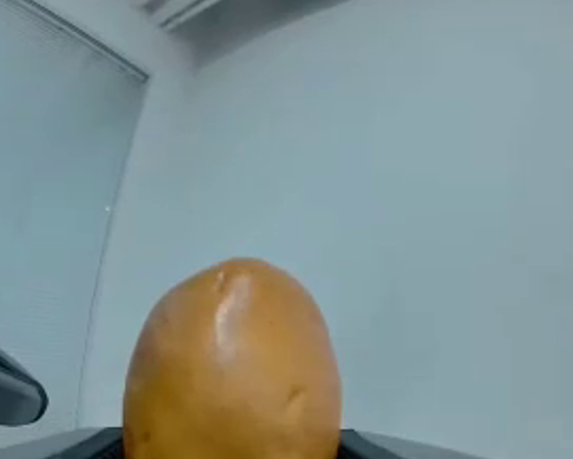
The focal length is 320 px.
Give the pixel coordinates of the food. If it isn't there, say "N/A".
(232, 406)
